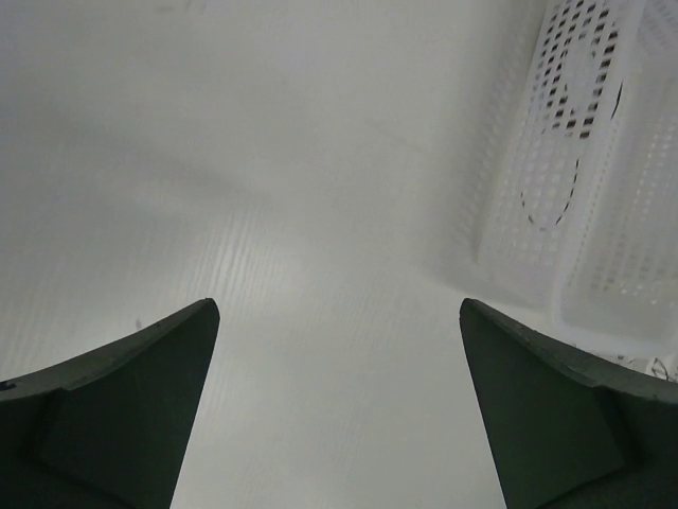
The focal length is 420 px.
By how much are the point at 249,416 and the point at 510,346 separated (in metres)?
0.232

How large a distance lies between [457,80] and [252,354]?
0.884 ft

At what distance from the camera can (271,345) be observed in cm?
29.1

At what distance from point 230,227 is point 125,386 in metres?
0.182

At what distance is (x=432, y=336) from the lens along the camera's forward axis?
0.376 meters

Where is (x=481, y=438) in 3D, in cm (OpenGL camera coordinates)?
(15.1, -19.0, -44.4)

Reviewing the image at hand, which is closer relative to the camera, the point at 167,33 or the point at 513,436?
the point at 513,436

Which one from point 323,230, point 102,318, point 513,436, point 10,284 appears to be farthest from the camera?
point 323,230

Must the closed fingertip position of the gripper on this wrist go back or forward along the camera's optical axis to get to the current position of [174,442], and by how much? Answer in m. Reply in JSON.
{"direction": "back", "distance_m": 0.036}

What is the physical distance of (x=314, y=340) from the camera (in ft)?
1.015

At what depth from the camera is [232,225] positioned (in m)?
0.263

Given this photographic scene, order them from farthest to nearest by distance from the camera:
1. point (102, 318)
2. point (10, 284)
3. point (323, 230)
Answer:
point (323, 230) > point (102, 318) > point (10, 284)

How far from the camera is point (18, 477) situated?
6.2 cm

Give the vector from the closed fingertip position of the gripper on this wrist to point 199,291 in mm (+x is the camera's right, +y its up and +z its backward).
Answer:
(-87, -1, -109)

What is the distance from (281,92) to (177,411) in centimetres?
21.2

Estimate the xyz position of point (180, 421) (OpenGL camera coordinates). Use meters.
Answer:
(-0.046, -0.046, -0.117)

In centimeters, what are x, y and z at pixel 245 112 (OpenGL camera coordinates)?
(-5.9, 9.1, -25.6)

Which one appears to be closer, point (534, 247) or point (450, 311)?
point (534, 247)

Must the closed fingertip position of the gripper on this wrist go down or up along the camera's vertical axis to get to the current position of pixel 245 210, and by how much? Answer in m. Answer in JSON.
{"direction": "up", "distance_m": 0.049}

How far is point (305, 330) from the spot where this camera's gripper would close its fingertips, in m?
0.160

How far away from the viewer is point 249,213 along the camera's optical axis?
0.878 ft

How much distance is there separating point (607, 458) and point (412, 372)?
31.0cm

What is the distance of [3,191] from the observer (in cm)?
20.1

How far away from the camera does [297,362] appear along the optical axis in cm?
30.5

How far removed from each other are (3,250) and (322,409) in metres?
0.229

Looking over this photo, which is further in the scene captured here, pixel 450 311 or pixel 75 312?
pixel 450 311

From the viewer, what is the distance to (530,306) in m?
0.447
